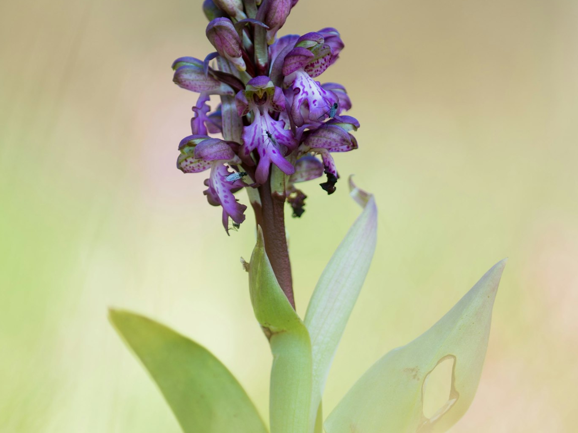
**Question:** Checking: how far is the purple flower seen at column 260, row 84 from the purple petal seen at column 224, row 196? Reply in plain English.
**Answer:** Around 46 millimeters.

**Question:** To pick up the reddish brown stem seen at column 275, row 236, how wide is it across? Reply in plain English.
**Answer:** Somewhere near 9 millimeters.

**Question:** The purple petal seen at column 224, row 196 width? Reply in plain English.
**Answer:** roughly 14 millimeters

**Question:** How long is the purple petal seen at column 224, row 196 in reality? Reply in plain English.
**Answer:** Looks like 27 millimeters.

